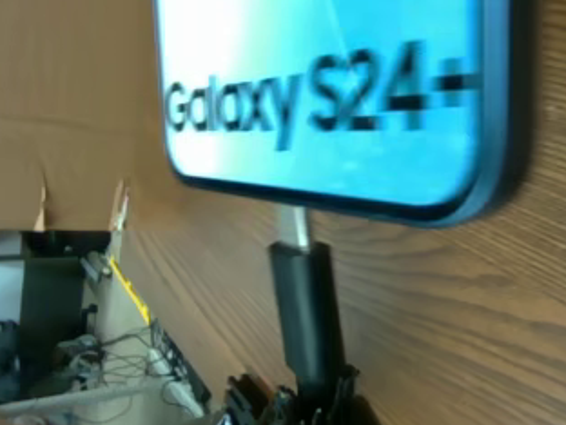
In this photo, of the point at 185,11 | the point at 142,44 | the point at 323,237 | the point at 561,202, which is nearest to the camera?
the point at 185,11

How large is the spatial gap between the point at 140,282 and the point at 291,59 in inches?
29.96

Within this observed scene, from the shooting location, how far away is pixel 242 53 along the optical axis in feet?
0.277

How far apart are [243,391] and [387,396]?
0.177 meters

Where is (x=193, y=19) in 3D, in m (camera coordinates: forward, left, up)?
(0.096, 0.014, 0.031)

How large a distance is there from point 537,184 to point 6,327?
11.768ft

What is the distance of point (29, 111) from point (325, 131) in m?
0.777

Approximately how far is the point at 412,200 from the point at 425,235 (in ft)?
1.047

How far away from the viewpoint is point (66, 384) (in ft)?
10.898

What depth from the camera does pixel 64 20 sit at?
75.9 cm

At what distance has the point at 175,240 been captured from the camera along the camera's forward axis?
0.712 meters

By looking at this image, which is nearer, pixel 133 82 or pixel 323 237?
pixel 323 237

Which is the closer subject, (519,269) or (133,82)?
(519,269)

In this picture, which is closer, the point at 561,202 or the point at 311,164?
the point at 311,164

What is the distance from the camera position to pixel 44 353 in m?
3.386

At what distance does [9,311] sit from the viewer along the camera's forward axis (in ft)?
11.812

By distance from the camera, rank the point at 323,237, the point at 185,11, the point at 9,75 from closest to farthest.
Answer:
the point at 185,11, the point at 323,237, the point at 9,75

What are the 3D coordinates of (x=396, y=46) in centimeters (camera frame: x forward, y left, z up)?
(5.9, -1.2, 1.7)

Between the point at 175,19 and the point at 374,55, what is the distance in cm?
5.1

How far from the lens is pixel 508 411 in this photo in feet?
1.024

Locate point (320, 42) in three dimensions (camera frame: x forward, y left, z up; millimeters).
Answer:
(69, -5, 20)

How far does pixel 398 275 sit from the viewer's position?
389 millimetres

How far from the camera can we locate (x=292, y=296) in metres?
0.090
